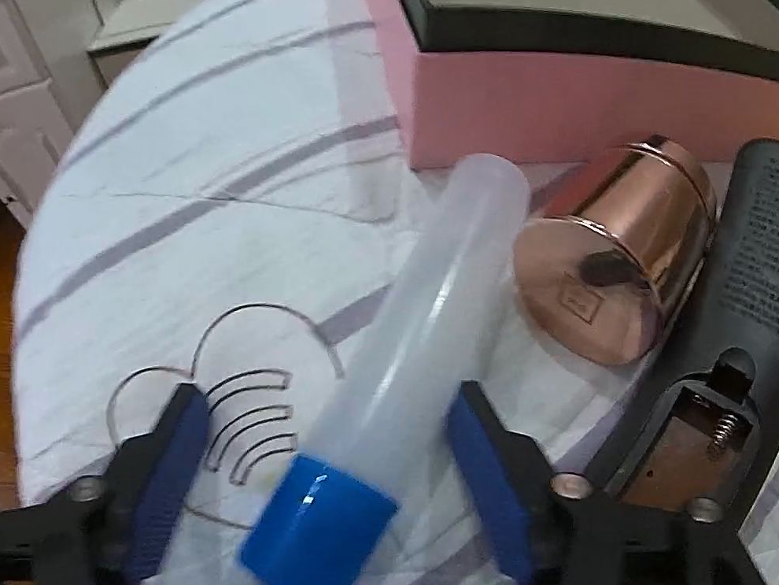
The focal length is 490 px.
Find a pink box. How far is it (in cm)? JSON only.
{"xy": [547, 20], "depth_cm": 11.4}
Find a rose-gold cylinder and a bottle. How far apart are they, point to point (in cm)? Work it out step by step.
Rose-gold cylinder: at (608, 258), depth ≈ 9.5 cm
Bottle: at (333, 504), depth ≈ 8.7 cm
Gap in the image plane ≈ 7.8 cm
Depth gap = 9.5 - 8.7 = 0.8 cm
Total distance = √(gap in the image plane² + depth gap²) = √(7.8² + 0.8²) = 7.8 cm
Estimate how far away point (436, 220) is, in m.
0.132
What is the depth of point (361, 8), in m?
0.224
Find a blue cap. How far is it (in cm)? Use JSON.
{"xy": [311, 542], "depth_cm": 8.3}
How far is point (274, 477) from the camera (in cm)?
10.6
